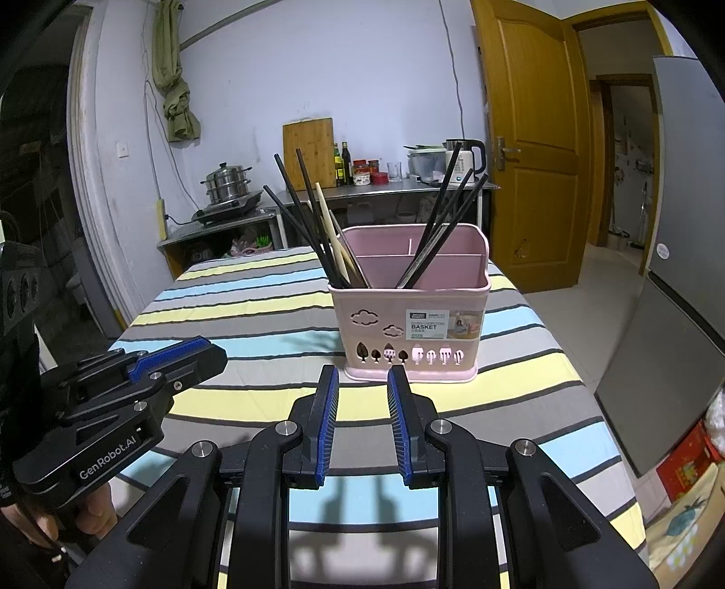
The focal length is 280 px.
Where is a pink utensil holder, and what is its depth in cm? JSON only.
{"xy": [426, 328], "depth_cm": 25.1}
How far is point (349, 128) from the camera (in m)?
1.442
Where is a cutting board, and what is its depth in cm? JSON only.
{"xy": [311, 136], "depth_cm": 141.9}
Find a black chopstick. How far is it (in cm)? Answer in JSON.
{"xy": [421, 263], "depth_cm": 22.1}
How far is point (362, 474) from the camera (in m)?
0.200
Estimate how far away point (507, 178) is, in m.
1.256
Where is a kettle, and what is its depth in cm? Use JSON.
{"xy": [464, 162], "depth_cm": 114.2}
